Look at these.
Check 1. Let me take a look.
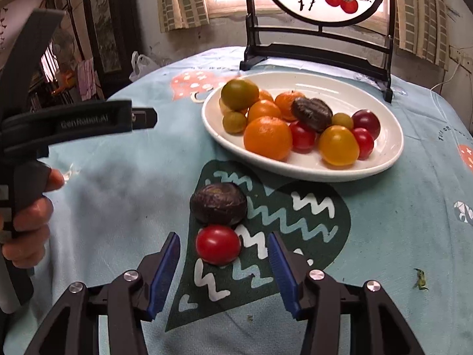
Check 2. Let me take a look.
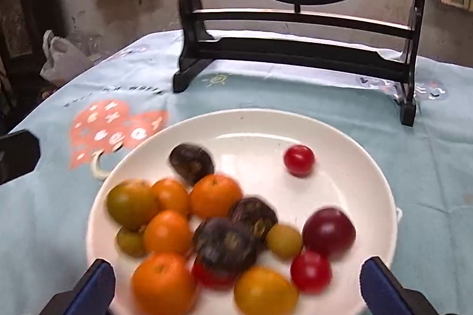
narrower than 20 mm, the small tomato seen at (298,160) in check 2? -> No
